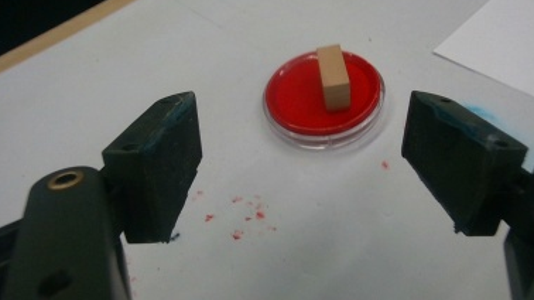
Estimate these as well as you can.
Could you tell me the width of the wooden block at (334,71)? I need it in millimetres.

14 millimetres.

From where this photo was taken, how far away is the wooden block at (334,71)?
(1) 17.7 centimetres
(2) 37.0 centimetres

1

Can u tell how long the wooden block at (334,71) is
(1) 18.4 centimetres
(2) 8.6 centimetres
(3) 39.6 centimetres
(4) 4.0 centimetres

4

